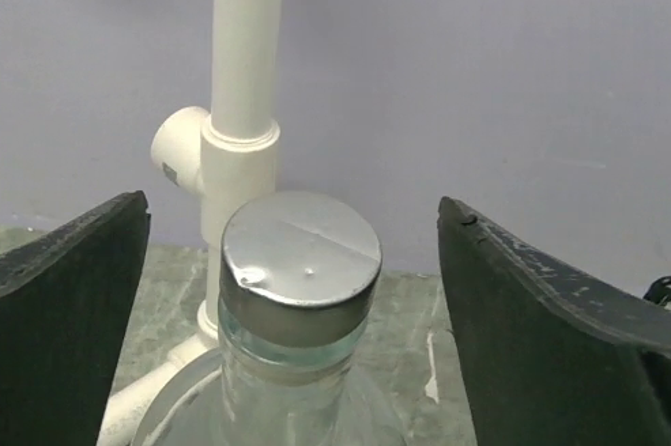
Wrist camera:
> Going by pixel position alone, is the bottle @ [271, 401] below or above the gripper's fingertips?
below
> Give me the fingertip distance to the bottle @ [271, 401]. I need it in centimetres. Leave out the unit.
4.5
